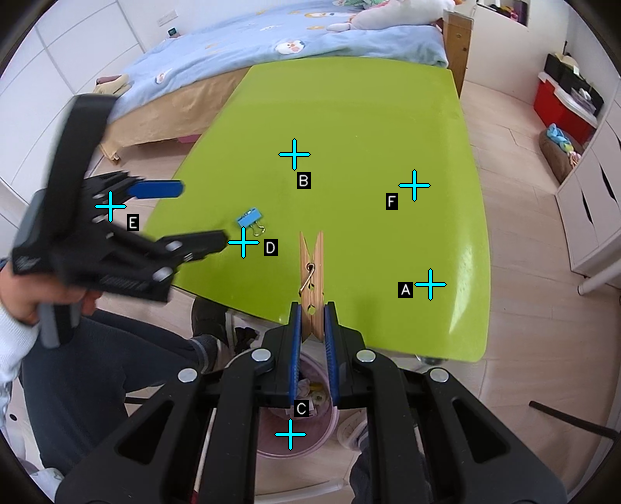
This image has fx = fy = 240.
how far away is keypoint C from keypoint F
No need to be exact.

approx. 50 cm

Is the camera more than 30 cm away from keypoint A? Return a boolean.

false

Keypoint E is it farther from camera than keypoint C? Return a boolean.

false

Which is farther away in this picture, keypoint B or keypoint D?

keypoint B

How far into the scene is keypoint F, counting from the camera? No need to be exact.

approx. 24 cm

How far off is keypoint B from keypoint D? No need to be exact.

approx. 14 cm

